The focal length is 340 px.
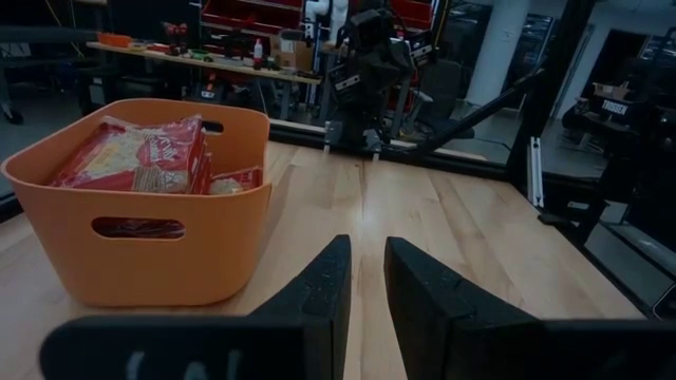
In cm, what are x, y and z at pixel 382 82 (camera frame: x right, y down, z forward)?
(6.7, -17.5, 54.0)

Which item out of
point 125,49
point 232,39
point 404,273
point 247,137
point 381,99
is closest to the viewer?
point 404,273

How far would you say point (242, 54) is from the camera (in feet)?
10.222

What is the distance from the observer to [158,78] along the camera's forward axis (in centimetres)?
278.3

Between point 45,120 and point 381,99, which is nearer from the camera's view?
point 381,99

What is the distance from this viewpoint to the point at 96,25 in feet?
10.270

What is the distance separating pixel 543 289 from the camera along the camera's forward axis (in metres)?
0.415

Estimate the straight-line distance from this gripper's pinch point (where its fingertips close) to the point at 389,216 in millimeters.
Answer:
416

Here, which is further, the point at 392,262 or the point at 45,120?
the point at 45,120

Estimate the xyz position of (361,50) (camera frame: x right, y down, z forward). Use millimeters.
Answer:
(34, -232, 552)

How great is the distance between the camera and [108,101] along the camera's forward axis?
111.09 inches

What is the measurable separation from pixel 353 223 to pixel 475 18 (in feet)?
15.297

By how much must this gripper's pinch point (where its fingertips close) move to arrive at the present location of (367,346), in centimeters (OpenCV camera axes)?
(1.3, 11.4, 18.6)

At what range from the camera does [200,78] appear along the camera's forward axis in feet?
9.659

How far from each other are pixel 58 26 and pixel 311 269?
4144 mm

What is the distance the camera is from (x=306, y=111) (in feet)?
11.286

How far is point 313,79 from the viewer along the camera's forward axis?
273.4 centimetres

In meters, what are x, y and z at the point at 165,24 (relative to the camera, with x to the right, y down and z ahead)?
(-1.498, -1.445, 2.895)

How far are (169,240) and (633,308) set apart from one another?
51.6cm

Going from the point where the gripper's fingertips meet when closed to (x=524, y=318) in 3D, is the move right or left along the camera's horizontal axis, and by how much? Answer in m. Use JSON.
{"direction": "right", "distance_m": 0.022}

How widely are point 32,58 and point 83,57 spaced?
14.50 inches

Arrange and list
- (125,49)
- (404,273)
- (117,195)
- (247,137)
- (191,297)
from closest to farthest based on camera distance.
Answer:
(404,273), (117,195), (191,297), (247,137), (125,49)

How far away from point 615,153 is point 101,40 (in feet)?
11.104

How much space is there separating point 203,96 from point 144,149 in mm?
2879

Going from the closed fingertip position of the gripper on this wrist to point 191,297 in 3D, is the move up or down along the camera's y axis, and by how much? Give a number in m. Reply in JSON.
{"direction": "down", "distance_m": 0.070}

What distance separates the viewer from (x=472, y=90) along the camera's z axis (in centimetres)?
453.9

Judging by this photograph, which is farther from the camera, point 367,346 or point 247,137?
point 247,137
